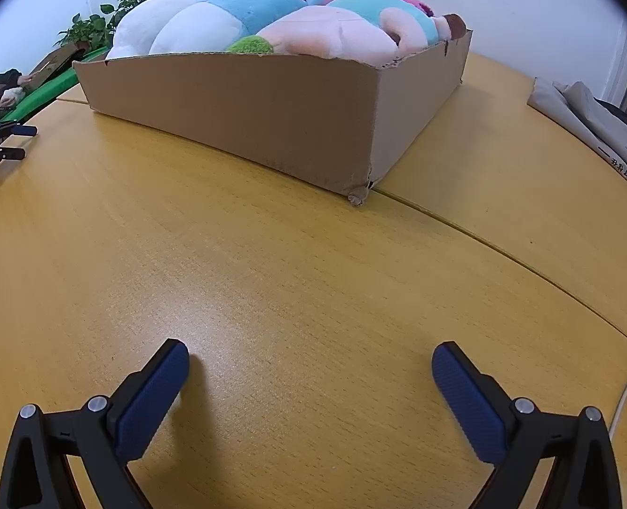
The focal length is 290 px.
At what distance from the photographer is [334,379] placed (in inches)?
4.19

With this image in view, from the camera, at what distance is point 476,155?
20.5 cm

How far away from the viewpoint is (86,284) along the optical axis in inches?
5.09

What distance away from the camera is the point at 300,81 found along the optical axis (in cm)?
12.5

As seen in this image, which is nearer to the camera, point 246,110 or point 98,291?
point 98,291

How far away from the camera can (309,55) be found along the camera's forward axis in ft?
0.37

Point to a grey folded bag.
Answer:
[599, 129]

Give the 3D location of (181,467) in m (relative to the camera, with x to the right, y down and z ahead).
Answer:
(-0.051, 0.083, 0.081)

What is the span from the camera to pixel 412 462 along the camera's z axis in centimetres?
8.4

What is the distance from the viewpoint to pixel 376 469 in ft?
0.28

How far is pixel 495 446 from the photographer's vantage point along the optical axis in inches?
2.14

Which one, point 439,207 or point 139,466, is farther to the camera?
point 439,207

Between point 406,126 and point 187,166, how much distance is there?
154mm

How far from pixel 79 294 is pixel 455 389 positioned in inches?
7.49

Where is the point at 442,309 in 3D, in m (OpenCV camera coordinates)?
(0.060, 0.025, 0.124)

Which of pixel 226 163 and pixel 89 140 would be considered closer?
pixel 226 163

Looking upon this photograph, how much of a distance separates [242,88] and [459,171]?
0.16 metres

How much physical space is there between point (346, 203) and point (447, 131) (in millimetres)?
145
